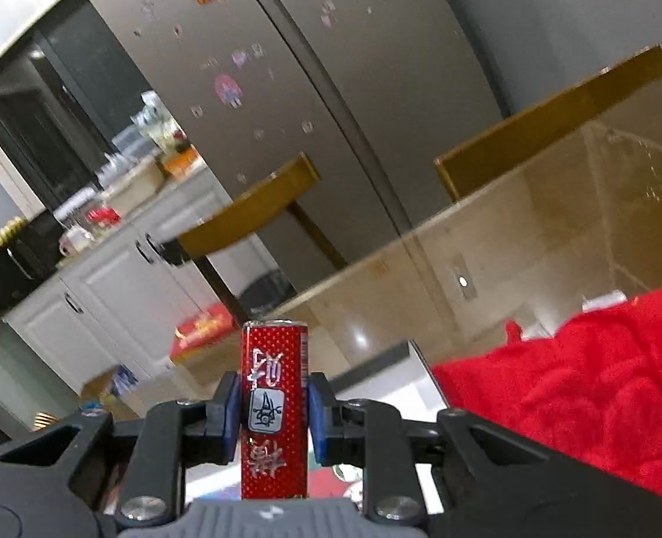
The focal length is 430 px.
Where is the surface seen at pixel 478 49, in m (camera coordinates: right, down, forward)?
(0.531, -0.749, 1.313)

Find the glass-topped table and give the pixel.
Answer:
[511, 233]

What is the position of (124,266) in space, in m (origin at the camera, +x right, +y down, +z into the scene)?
(-0.892, -0.012, 1.742)

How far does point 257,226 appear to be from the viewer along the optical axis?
1071 mm

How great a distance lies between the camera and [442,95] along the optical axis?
51.15 inches

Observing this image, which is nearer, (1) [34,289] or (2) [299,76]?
(2) [299,76]

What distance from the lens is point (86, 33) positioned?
166.7 cm

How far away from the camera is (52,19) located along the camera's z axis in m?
1.58

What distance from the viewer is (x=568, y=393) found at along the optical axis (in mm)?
235

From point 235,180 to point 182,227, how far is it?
1.692 ft

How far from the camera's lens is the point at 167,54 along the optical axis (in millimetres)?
1103

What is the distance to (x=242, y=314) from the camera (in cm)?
126.1

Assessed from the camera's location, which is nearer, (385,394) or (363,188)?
(385,394)

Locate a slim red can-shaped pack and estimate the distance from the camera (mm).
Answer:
(273, 409), 126 mm

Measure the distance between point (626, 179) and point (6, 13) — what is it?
252.7 cm

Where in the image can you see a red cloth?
(617, 403)

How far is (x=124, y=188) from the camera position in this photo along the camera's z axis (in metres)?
1.67

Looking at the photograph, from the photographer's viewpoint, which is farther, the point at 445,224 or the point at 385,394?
the point at 445,224

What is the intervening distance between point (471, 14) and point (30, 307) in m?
2.24

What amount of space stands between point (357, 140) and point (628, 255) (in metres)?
1.10
